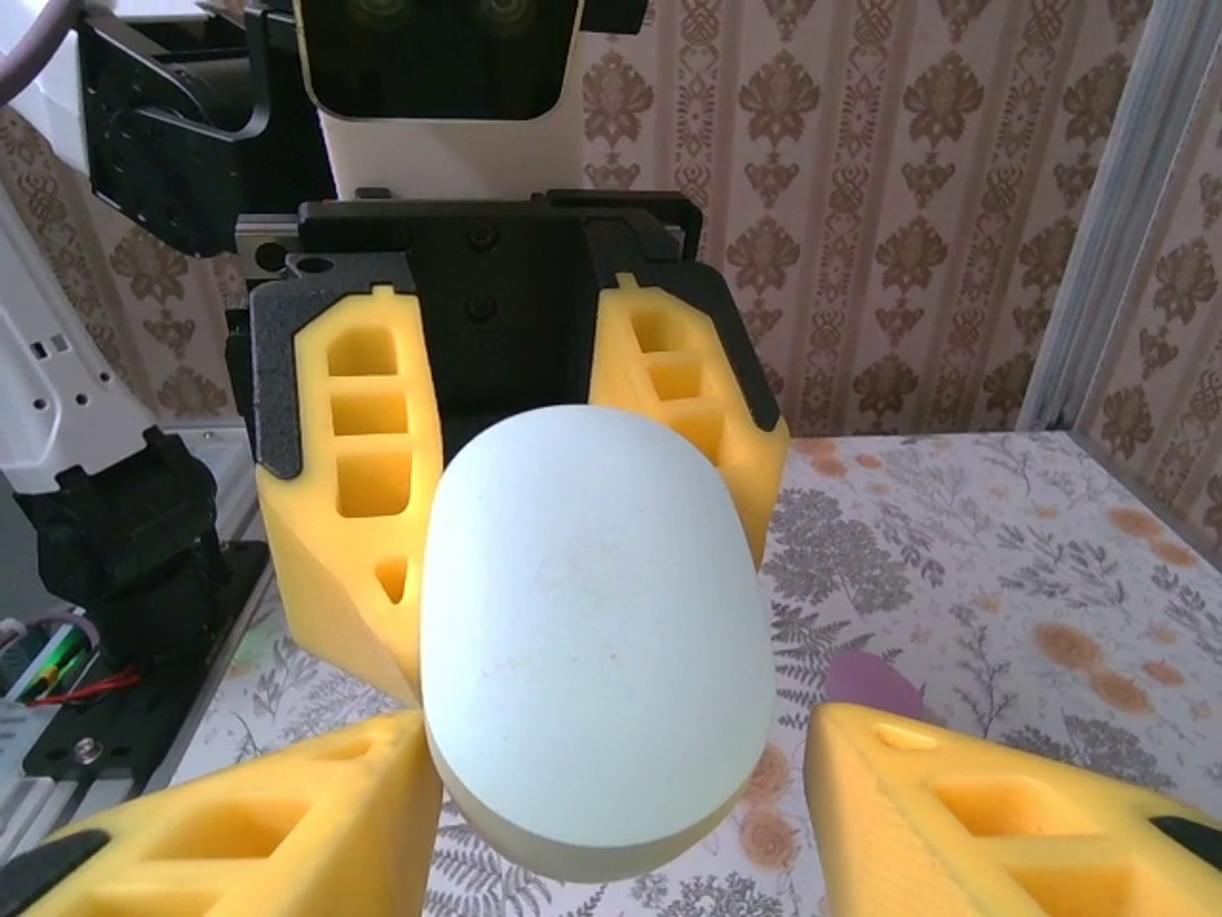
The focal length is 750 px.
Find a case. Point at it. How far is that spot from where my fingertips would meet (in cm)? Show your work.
Where the fingertips would meet: pixel (626, 742), depth ≈ 9.3 cm
Case: pixel (594, 633), depth ≈ 8.2 cm
Forward = object depth − fingertip depth = 8.2 − 9.3 = -1.1 cm
Right of the fingertips ≈ -0.4 cm
Down from the fingertips ≈ -1.6 cm
Total distance = √(forward² + right² + down²) = √((-1.1)² + (-0.4)² + (-1.6)²) = 2.0 cm
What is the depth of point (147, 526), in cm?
41.0
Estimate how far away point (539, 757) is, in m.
0.075
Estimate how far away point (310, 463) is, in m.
0.102
